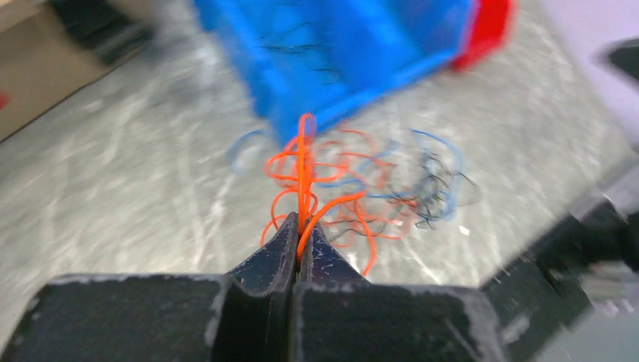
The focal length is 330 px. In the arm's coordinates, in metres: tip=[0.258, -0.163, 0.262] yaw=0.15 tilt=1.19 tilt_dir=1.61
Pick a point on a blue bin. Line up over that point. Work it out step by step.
Blue bin: pixel (322, 53)
Where the gripper would land: (254, 255)
Gap right in the picture ≈ 0.075 m
Gap up in the picture ≈ 0.280 m
Picture right, in the arm's axes = (cos(yaw), sin(yaw)) = (cos(0.15), sin(0.15)) = (0.989, 0.149)
Picture up, in the arm's axes = (-sin(yaw), cos(yaw)) = (-0.149, 0.989)
Move = gap right × picture right + gap up × picture up = 0.075 × (0.989, 0.149) + 0.280 × (-0.149, 0.989) = (0.032, 0.288) m
New position = tip + move = (0.258, -0.163) + (0.032, 0.288) = (0.290, 0.125) m
Length of the move = √(0.032² + 0.288²) = 0.290 m
Lined up to begin with (within 0.02 m)? 0.290 ≥ 0.02, so no
